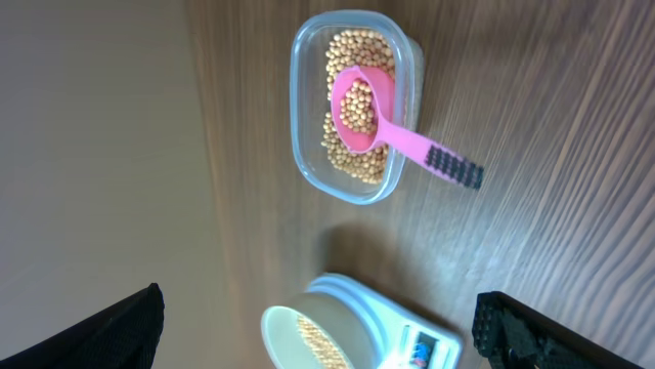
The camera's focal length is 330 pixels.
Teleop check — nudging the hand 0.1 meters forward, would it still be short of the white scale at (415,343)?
Yes.
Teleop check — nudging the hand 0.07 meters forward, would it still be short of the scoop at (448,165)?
Yes.
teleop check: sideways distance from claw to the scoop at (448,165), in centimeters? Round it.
right 8
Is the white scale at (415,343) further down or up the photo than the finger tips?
Down.
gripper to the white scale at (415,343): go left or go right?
right
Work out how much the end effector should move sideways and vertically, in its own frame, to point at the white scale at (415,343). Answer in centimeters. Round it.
right 11, then down 27
